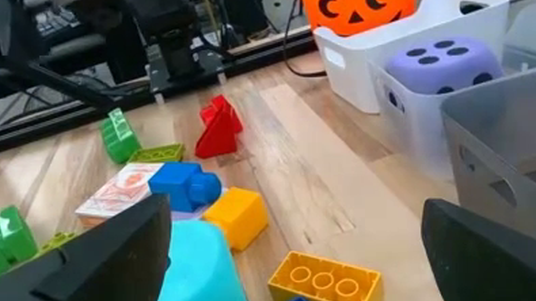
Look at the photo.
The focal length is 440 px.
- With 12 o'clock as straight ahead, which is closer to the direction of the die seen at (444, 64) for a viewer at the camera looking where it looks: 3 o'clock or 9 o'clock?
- 3 o'clock
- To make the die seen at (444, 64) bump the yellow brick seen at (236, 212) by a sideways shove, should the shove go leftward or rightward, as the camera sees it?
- leftward
